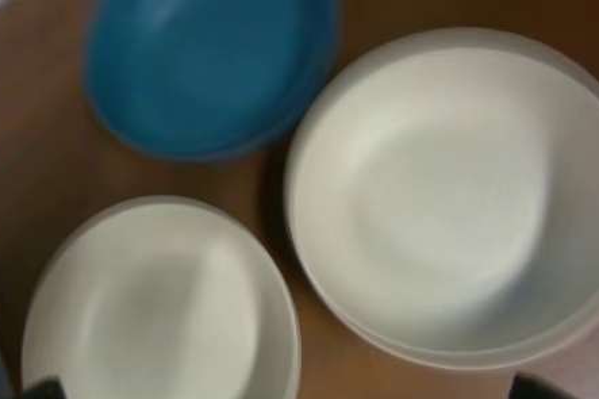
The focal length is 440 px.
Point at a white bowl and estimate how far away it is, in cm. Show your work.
Pixel: (467, 184)
Edge pixels: (432, 31), (500, 367)
Apparent size = √((500 − 432)² + (367 − 31)²) = 343 px
Physical size ≈ 25.6 cm
Depth = focal length × physical size ÷ apparent size = 440 × 25.6 ÷ 343 = 32.8 cm
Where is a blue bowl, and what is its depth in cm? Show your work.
Pixel: (206, 69)
Edge pixels: (85, 80), (323, 80)
Apparent size = 323 − 85 = 238 px
Physical size ≈ 19.0 cm
Depth = focal length × physical size ÷ apparent size = 440 × 19.0 ÷ 238 = 35.1 cm
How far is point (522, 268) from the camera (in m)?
0.295
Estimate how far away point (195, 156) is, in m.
0.345
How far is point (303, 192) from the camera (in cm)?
29.1
